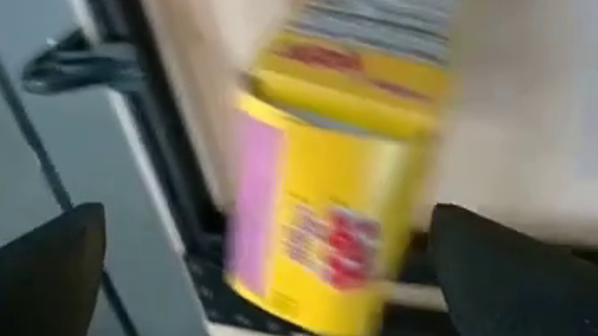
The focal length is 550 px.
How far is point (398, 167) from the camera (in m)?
0.11
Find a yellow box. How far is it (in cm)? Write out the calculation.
Pixel: (340, 103)
Edges: (238, 99), (430, 147)
Size in the image = √((430 - 238)² + (147 - 99)²) = 198 px
Real size ≈ 4.1 cm
Distance from the camera = focal length · real size / size in the image = 550 · 4.1 / 198 = 11.4 cm
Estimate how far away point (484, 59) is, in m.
0.21
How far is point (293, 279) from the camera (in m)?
0.13
